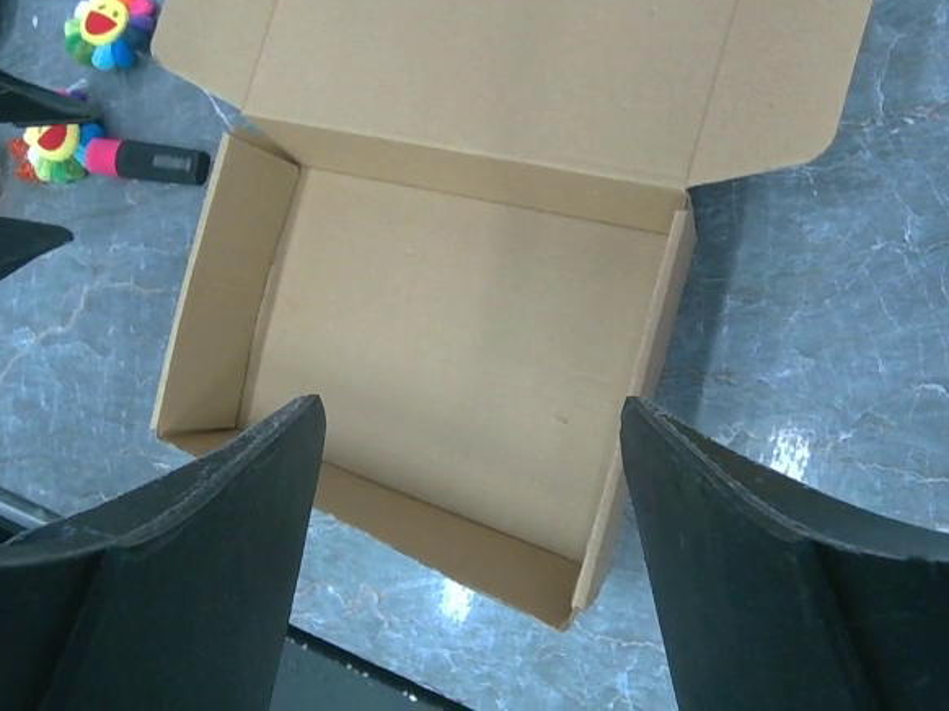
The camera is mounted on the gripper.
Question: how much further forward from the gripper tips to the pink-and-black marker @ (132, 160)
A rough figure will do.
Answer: 0.30 meters

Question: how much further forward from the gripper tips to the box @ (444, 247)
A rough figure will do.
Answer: 0.20 meters

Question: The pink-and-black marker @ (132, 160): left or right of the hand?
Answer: left

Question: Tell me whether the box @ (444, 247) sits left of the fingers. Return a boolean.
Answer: true

